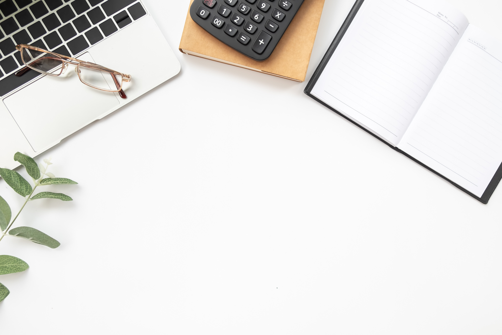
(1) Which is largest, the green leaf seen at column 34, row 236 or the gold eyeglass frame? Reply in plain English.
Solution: In real life, the gold eyeglass frame.
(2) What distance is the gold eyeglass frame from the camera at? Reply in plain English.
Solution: The camera is 40.7 centimetres from the gold eyeglass frame.
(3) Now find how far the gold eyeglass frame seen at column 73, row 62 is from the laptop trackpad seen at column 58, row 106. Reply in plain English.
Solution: 5.6 centimetres or so.
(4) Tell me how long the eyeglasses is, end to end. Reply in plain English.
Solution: Estimated 14.0 centimetres.
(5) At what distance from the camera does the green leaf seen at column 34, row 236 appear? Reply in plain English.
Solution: Estimated at 41.4 centimetres.
